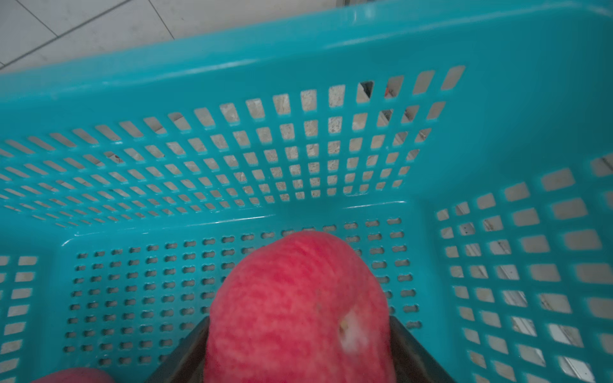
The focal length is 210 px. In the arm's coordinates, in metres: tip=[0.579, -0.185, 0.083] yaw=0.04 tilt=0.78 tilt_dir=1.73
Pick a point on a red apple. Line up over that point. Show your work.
Red apple: at (298, 304)
Where the gripper would land: (299, 322)
Gap right in the picture: about 0.003 m
Gap up in the picture: about 0.011 m
Picture right, in the arm's axes = (cos(yaw), sin(yaw)) = (cos(0.04), sin(0.04)) = (0.999, 0.040)
Picture up, in the arm's axes = (-sin(yaw), cos(yaw)) = (-0.040, 0.999)
Move = gap right * picture right + gap up * picture up = 0.003 * (0.999, 0.040) + 0.011 * (-0.040, 0.999) = (0.003, 0.011) m
Target = tip + move = (0.579, -0.185) + (0.003, 0.011) = (0.582, -0.174) m
Length of the move = sqrt(0.003^2 + 0.011^2) = 0.011 m
Lined up already (within 0.02 m)? 0.011 < 0.02, so yes
